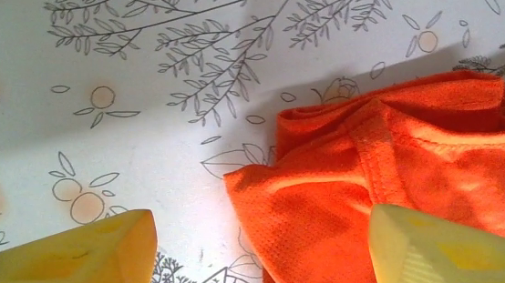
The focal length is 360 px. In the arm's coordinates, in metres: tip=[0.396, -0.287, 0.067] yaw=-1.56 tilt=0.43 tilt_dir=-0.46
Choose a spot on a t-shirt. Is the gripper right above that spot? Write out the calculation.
T-shirt: pixel (399, 166)
Going straight down, the gripper lands at: (243, 187)
Error right in the image ≈ 0.061 m
Error up in the image ≈ 0.002 m
Image right, in the arm's axes = (cos(yaw), sin(yaw)) = (cos(-1.56), sin(-1.56)) = (0.011, -1.000)
Image up, in the arm's axes = (-sin(yaw), cos(yaw)) = (1.000, 0.011)
Move = error right * image right + error up * image up = 0.061 * (0.011, -1.000) + 0.002 * (1.000, 0.011) = (0.003, -0.061) m
New position = tip + move = (0.396, -0.287) + (0.003, -0.061) = (0.399, -0.348) m
Length of the move = sqrt(0.003^2 + (-0.061)^2) = 0.061 m
Lined up (within 0.02 m)? 0.061 >= 0.02, so no
